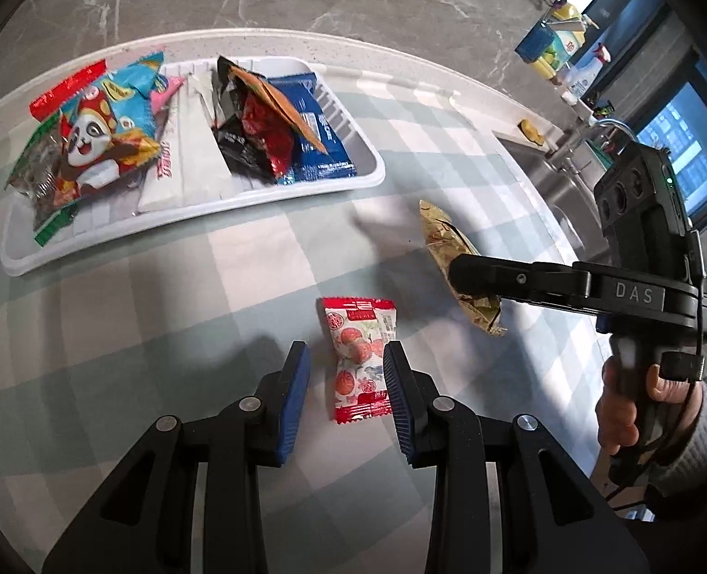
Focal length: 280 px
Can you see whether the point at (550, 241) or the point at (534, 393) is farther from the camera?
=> The point at (550, 241) is the farther one.
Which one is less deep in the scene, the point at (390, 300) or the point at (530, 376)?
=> That's the point at (390, 300).
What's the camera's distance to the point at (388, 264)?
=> Roughly 19.8 centimetres.
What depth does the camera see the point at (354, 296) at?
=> Maybe 17.8 centimetres.
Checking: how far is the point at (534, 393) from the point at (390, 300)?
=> About 17.0 centimetres, straight-line.
